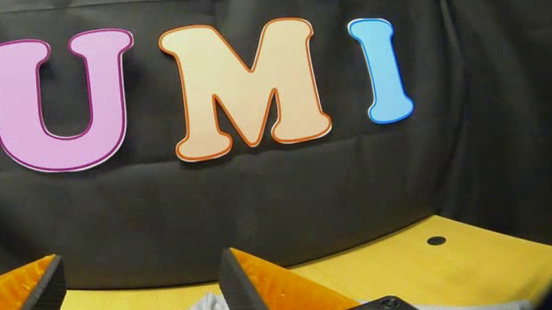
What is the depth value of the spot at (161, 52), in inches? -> 20.7
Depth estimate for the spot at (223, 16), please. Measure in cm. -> 57.2
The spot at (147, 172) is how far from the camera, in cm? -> 54.2
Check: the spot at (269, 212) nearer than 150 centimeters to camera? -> yep
